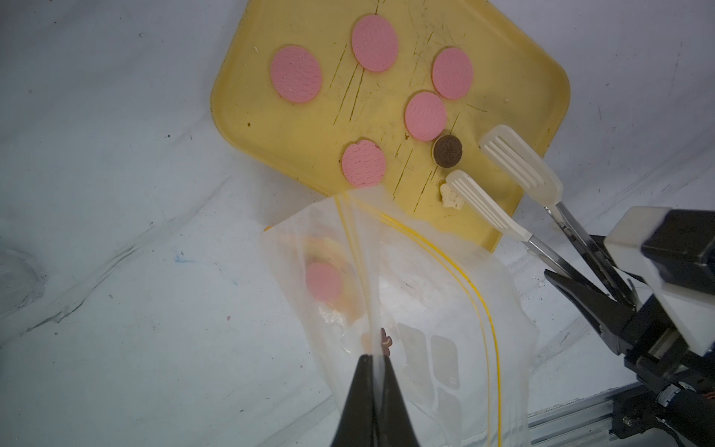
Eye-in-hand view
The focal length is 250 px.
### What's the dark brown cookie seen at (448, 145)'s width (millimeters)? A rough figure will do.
31

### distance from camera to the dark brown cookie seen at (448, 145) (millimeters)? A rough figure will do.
251

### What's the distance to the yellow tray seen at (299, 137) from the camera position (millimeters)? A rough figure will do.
226

